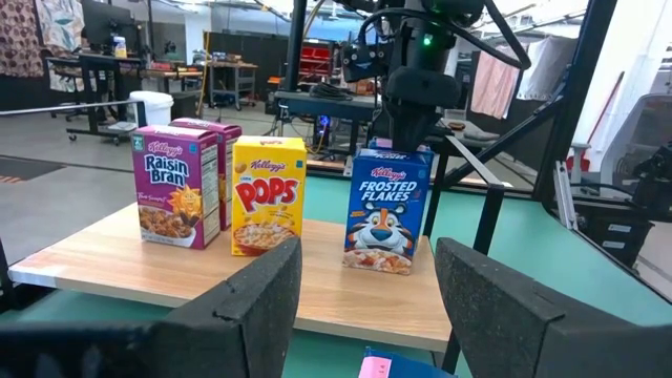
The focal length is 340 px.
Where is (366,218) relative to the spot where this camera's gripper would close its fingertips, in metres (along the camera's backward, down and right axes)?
(-0.231, 0.007, 0.018)

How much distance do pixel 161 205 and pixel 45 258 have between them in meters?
0.115

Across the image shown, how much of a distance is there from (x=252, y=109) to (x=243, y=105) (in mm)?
126

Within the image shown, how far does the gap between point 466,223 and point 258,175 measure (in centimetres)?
38.5

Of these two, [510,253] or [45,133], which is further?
[45,133]

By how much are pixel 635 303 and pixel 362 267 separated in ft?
1.146

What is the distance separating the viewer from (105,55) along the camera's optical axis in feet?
10.281

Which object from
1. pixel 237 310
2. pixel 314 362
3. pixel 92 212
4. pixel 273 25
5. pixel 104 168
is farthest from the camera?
pixel 273 25

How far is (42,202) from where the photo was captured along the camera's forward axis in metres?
2.007

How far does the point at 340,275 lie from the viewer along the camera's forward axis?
0.340m

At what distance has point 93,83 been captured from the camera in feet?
10.404

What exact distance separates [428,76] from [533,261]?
0.337 meters

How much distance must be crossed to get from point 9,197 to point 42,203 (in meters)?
0.202

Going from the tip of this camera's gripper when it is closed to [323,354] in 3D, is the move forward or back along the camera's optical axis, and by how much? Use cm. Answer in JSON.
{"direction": "forward", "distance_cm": 19.6}

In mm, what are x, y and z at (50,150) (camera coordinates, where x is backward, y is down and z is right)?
(-2798, -353, -2398)

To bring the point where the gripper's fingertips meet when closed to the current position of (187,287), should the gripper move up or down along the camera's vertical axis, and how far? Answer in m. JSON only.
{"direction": "down", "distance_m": 0.066}

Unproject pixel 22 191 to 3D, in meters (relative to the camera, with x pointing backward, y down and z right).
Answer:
(-2.100, -0.009, -1.976)

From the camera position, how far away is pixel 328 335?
0.324 m

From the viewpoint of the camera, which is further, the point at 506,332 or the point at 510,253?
the point at 510,253

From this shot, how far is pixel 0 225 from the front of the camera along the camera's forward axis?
1746mm

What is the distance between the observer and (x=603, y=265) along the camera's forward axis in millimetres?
497

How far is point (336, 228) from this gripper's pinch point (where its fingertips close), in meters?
0.341

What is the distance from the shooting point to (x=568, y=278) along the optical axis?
454 mm

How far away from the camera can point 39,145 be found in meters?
2.872

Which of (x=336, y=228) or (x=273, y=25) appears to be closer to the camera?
(x=336, y=228)

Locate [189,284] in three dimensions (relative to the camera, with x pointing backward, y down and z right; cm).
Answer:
(-31.1, 8.4, -13.8)

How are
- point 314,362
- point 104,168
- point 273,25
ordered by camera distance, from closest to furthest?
point 314,362, point 104,168, point 273,25
